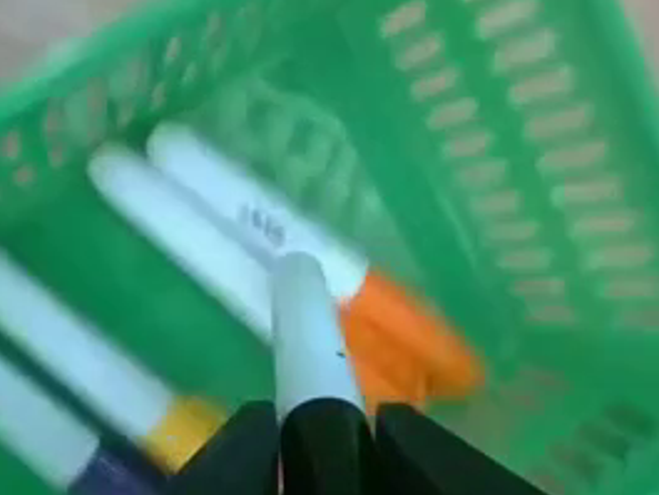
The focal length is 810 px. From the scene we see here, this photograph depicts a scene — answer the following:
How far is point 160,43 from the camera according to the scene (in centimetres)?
11.1

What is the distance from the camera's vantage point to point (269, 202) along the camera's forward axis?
0.16m

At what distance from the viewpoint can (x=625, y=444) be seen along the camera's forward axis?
15.3 centimetres

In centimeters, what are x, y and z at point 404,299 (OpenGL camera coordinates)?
(1.5, -1.1, -17.0)

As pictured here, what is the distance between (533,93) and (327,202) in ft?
0.16

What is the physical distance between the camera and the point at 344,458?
94mm

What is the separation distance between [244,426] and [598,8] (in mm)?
86

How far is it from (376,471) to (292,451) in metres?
0.01

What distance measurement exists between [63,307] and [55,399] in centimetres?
1.9

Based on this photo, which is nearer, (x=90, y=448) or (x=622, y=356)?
(x=90, y=448)

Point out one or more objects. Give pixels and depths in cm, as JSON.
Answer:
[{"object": "black cap", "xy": [317, 458], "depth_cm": 9.4}, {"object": "green slotted plastic basket", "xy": [543, 135], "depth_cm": 15.4}]

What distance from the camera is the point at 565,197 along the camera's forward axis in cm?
15.9

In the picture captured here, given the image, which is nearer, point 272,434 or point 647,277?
point 272,434

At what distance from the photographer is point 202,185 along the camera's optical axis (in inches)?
5.98

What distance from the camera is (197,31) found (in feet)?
0.38

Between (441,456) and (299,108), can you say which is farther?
(299,108)

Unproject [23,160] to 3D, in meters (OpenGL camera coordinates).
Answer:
(-0.050, 0.014, -0.127)

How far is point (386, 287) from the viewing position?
168 mm
